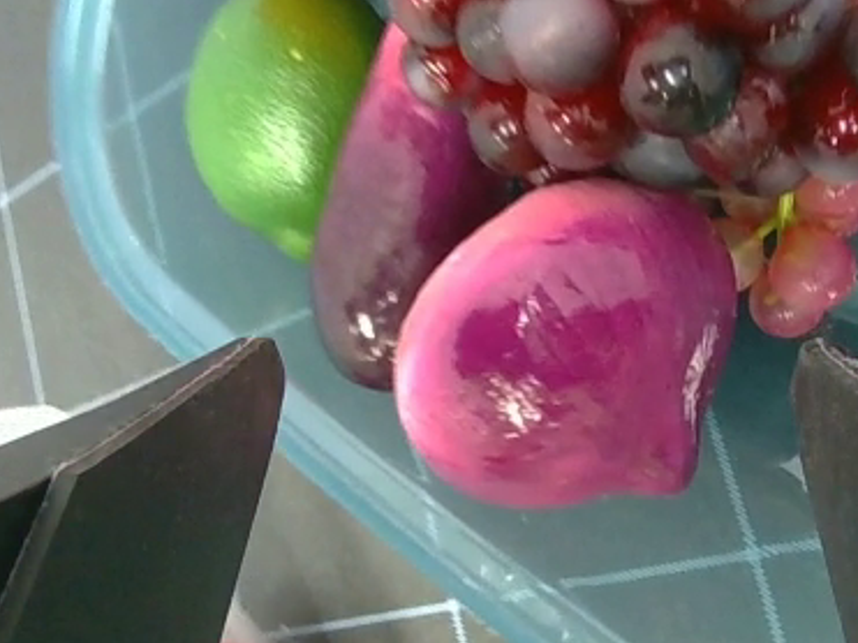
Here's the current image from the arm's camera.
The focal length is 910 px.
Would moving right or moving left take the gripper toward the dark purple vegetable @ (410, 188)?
left

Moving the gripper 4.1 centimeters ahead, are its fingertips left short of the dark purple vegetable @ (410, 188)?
yes

